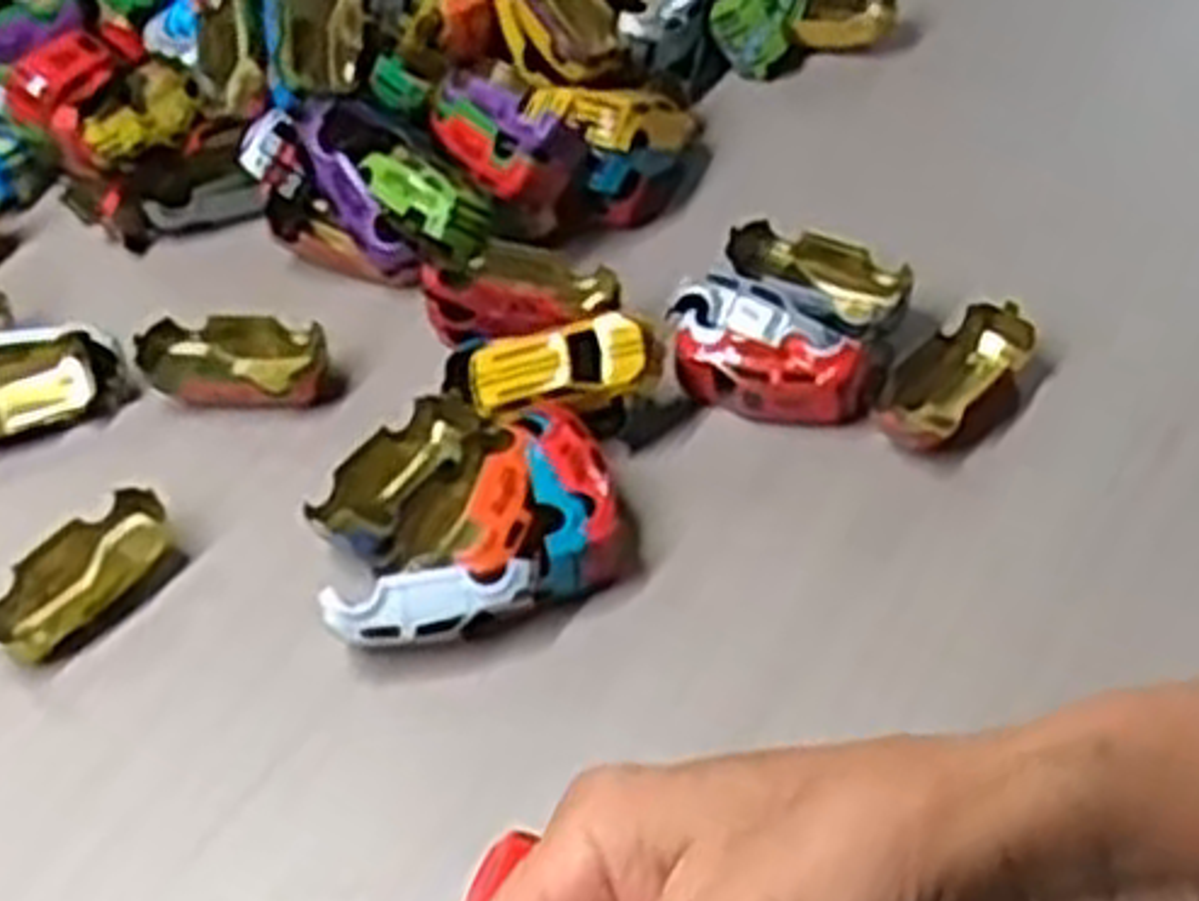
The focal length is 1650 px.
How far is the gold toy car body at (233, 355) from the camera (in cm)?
58.1
